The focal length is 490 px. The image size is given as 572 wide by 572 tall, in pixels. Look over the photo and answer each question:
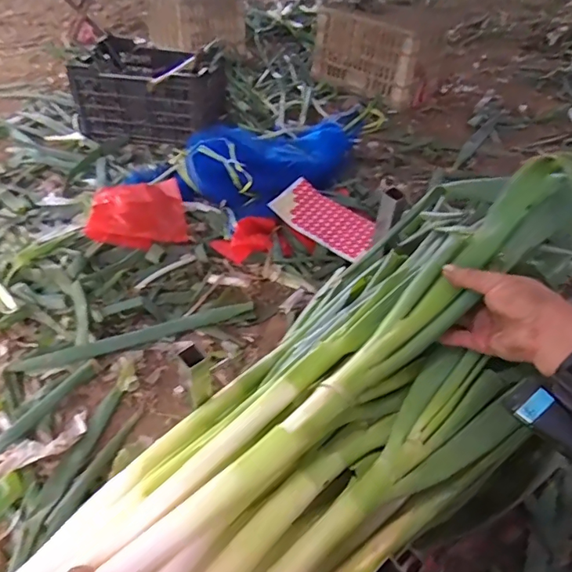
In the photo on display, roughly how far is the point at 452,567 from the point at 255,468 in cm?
55.3

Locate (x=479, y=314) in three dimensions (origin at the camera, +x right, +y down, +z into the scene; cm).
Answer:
(18.7, 2.8, 47.5)

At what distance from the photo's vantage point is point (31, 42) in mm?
2420

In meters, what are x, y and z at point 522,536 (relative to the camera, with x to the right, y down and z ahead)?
(0.389, 0.412, 0.810)

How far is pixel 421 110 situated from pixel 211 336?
1458mm

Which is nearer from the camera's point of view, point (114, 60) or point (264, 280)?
point (264, 280)

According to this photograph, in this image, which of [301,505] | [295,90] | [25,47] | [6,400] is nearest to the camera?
[301,505]

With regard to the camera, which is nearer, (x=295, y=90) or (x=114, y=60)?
(x=114, y=60)

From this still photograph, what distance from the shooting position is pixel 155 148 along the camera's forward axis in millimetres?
1680

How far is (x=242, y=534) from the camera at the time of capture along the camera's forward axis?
0.42 metres

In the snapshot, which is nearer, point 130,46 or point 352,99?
point 130,46

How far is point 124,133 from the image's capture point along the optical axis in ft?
5.55

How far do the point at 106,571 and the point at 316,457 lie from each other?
7.86 inches

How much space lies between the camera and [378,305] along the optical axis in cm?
50.7

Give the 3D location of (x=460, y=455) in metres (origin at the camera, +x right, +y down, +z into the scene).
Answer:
(0.156, 0.152, 0.440)

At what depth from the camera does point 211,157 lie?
4.506ft

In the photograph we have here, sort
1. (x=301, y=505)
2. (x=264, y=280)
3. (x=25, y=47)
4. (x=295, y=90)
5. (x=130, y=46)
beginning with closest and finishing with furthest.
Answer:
(x=301, y=505)
(x=264, y=280)
(x=130, y=46)
(x=295, y=90)
(x=25, y=47)

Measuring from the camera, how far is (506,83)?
2.50m

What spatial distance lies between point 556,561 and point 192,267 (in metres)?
0.95

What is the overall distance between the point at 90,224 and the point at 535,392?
41.80 inches

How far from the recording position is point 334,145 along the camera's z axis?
163.6cm

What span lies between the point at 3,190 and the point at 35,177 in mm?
99

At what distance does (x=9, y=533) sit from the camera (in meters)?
0.77
